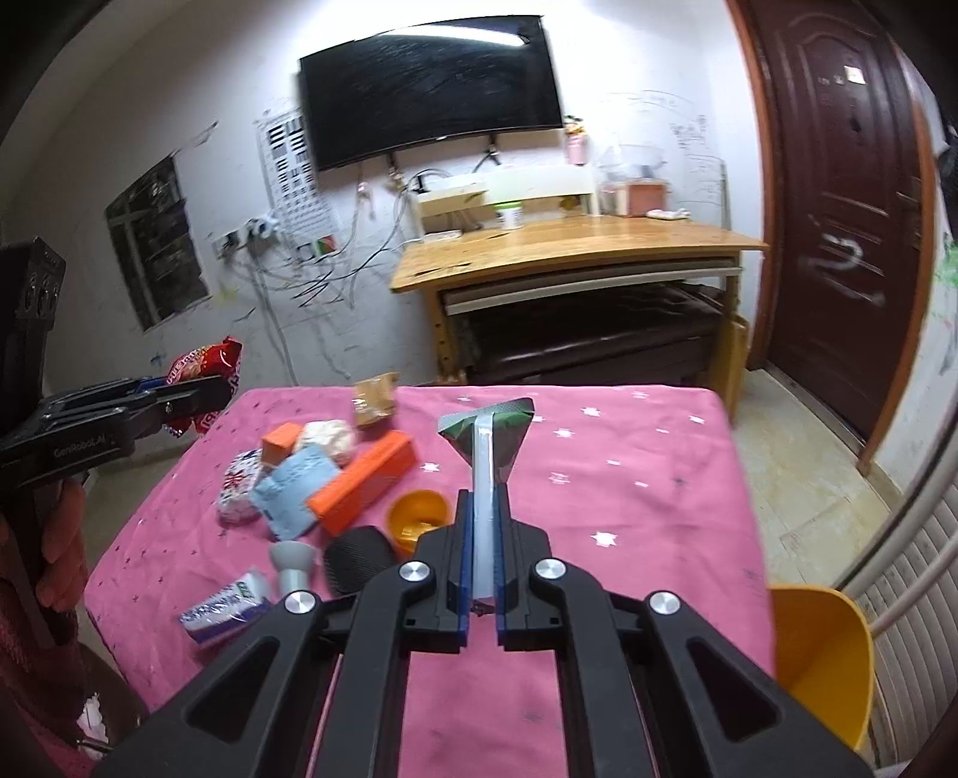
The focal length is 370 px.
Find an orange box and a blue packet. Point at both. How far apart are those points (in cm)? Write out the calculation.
Orange box: pixel (374, 471), depth ≈ 24.7 cm
Blue packet: pixel (281, 495), depth ≈ 23.6 cm
Offset in the image plane ≈ 7.5 cm
Depth offset = 24.7 - 23.6 = 1.1 cm
Total distance = sqrt(offset in the image plane^2 + depth offset^2) = sqrt(7.5^2 + 1.1^2) = 7.6 cm
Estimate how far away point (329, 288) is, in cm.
139.7
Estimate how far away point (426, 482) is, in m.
0.26
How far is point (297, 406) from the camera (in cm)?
39.0
